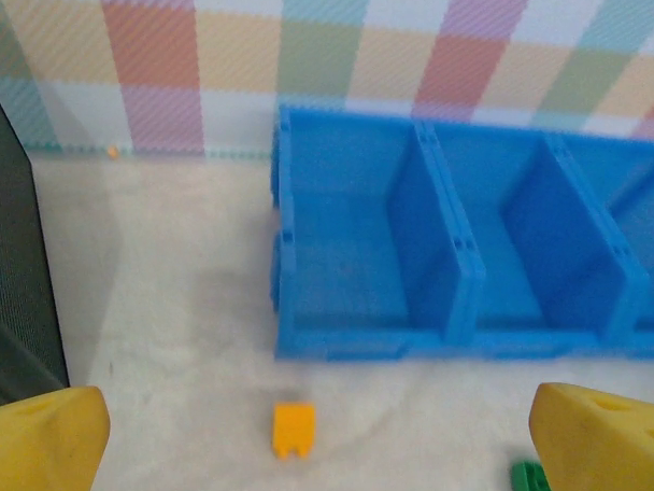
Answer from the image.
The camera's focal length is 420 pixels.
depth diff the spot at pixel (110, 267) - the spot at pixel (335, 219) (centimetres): -8
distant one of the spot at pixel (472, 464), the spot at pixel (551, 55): spot at pixel (551, 55)
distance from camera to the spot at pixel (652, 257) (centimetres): 50
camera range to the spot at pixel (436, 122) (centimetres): 46
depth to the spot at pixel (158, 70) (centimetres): 46
